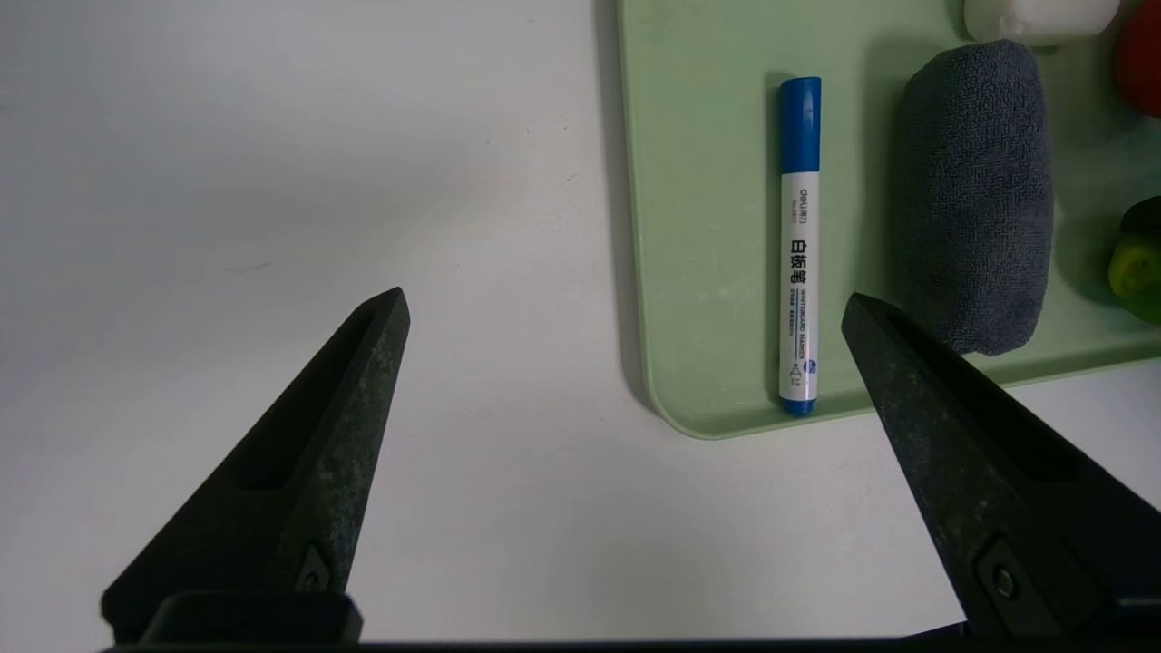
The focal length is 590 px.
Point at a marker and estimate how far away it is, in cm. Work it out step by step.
Pixel: (804, 87)
Edges: (799, 415), (800, 78)
Apparent span = √((800 − 799)² + (415 − 78)²) = 337 px
Physical span ≈ 14.3 cm
Distance from the camera = focal length × physical span / apparent span = 590 × 14.3 / 337 = 25.0 cm
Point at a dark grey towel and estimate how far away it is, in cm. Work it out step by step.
Pixel: (973, 170)
Edges: (971, 44), (971, 351)
Apparent span = 351 − 44 = 307 px
Physical span ≈ 12.1 cm
Distance from the camera = focal length × physical span / apparent span = 590 × 12.1 / 307 = 23.3 cm
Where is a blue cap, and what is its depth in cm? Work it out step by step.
Pixel: (800, 137)
Edges: (800, 78), (800, 171)
Apparent span = 171 − 78 = 93 px
Physical span ≈ 3.7 cm
Distance from the camera = focal length × physical span / apparent span = 590 × 3.7 / 93 = 23.5 cm
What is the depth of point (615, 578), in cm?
27.3
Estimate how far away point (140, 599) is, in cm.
6.1
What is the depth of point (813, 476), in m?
0.288
